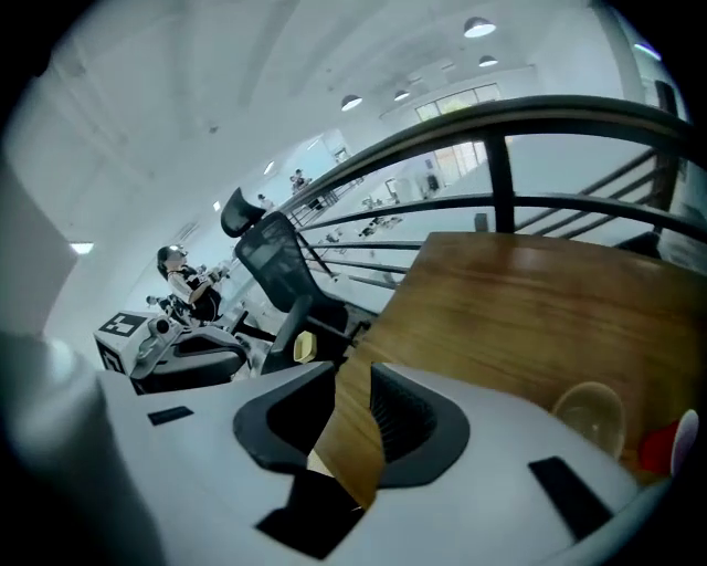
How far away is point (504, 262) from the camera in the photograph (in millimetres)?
287

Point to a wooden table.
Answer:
(530,310)

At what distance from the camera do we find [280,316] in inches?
83.91

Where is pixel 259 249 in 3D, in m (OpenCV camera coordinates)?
(-0.513, -0.179, 0.830)

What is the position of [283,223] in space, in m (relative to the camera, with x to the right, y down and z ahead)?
(-0.309, -0.258, 0.685)

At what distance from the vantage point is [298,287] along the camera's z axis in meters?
0.862

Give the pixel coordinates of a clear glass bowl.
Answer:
[591,415]

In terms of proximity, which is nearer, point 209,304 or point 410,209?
point 410,209

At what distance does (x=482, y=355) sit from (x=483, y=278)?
0.164 meters

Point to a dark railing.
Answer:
[497, 122]

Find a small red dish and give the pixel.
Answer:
(666, 446)

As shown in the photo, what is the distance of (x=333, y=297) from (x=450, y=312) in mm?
659

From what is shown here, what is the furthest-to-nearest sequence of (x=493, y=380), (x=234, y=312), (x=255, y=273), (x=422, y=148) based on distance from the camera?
(x=234, y=312)
(x=255, y=273)
(x=422, y=148)
(x=493, y=380)

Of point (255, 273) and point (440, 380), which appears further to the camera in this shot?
point (255, 273)

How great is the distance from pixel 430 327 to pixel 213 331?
0.351 metres

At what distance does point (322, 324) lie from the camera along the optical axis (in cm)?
66.1

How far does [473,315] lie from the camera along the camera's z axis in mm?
261

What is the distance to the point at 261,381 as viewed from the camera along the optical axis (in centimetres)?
6.5

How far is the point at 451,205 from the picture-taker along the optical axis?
1.463 ft

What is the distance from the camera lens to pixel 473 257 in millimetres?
343

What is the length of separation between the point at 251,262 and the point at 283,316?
1.362 m
